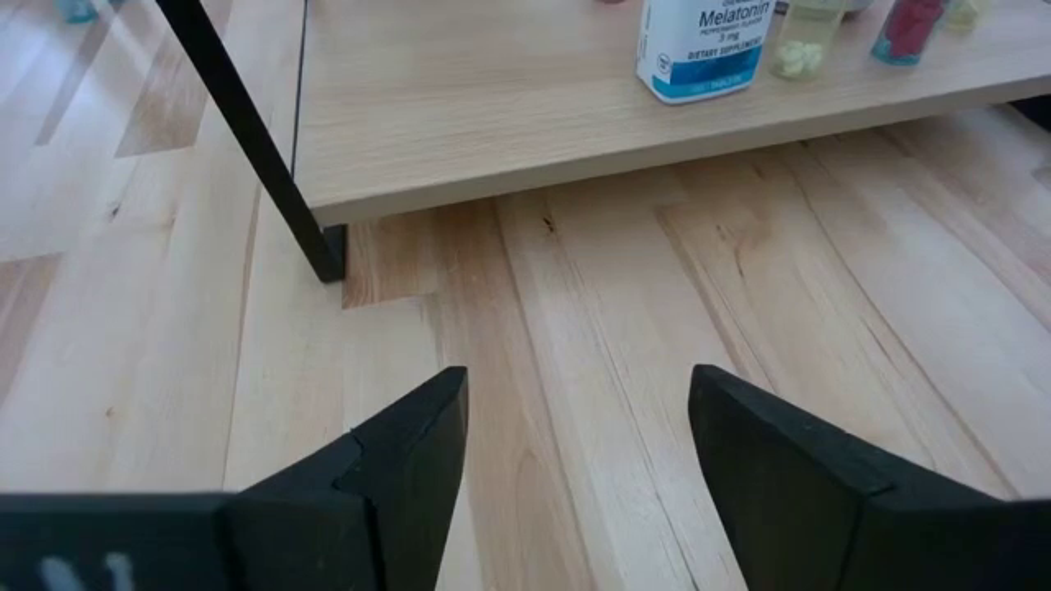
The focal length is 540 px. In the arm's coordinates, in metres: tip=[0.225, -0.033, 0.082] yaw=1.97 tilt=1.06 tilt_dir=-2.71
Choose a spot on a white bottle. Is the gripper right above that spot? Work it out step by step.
White bottle: pixel (702, 35)
Going straight down, the gripper lands at: (586, 532)
Error right in the image ≈ 0.054 m
Error up in the image ≈ 0.165 m
Image right, in the arm's axes = (cos(yaw), sin(yaw)) = (cos(1.97), sin(1.97)) = (-0.389, 0.921)
Image up, in the arm's axes = (-sin(yaw), cos(yaw)) = (-0.921, -0.389)
Move = error right × image right + error up × image up = 0.054 × (-0.389, 0.921) + 0.165 × (-0.921, -0.389) = (-0.173, -0.014) m
Goal = tip + move = (0.225, -0.033) + (-0.173, -0.014) = (0.052, -0.047) m
Distance to move = √((-0.173)² + (-0.014)²) = 0.174 m
Lined up (within 0.02 m)? 0.174 ≥ 0.02, so no
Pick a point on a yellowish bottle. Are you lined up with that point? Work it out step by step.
Yellowish bottle: pixel (800, 40)
Going straight down, the gripper lands at: (586, 532)
Error right in the image ≈ 0.108 m
Error up in the image ≈ 0.195 m
Image right, in the arm's axes = (cos(yaw), sin(yaw)) = (cos(1.97), sin(1.97)) = (-0.389, 0.921)
Image up, in the arm's axes = (-sin(yaw), cos(yaw)) = (-0.921, -0.389)
Move = error right × image right + error up × image up = 0.108 × (-0.389, 0.921) + 0.195 × (-0.921, -0.389) = (-0.222, 0.024) m
Goal = tip + move = (0.225, -0.033) + (-0.222, 0.024) = (0.003, -0.009) m
Distance to move = √((-0.222)² + 0.024²) = 0.223 m
Lined up (within 0.02 m)? 0.223 ≥ 0.02, so no
